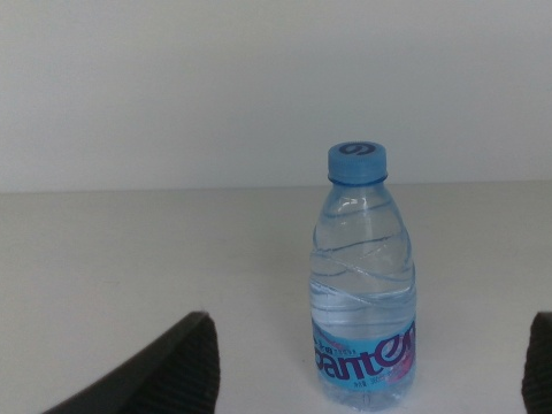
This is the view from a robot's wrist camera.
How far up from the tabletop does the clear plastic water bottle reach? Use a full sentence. In this pose, the height of the clear plastic water bottle is 6.5 in.
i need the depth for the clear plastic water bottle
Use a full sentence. Relative to the camera, the clear plastic water bottle sits at a depth of 10.9 in.
